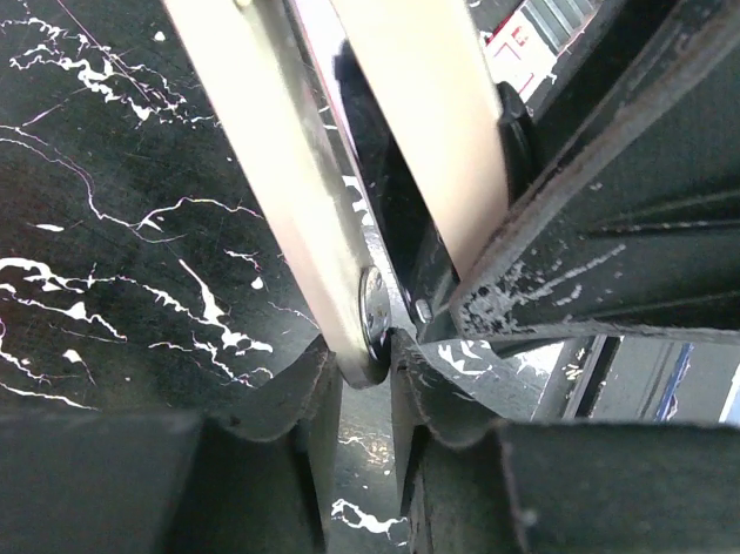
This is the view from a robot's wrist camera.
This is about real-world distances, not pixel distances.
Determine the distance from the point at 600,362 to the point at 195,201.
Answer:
~28.5 cm
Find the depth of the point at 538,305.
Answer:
Its depth is about 9.4 cm.
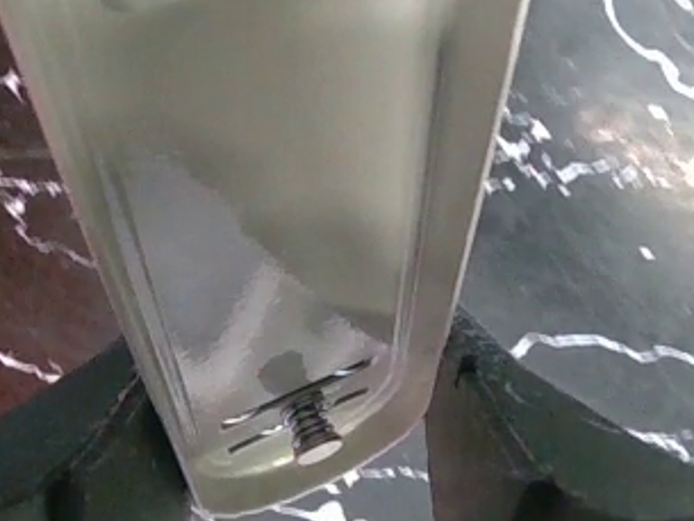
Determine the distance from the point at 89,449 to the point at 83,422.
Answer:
~0.8 cm
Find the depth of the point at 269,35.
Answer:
Its depth is about 6.3 cm.
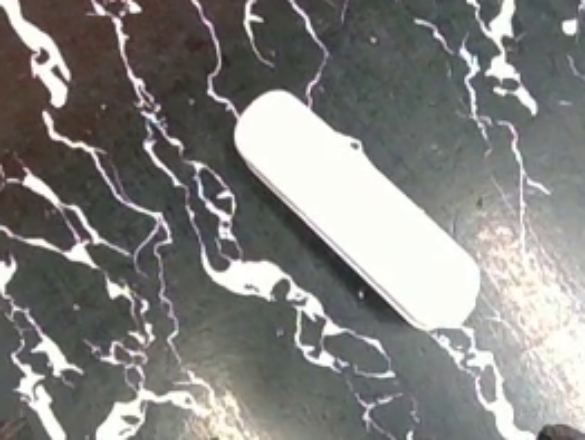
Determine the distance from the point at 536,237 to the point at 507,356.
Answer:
~4.8 cm
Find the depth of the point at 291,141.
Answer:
Its depth is about 31.1 cm.
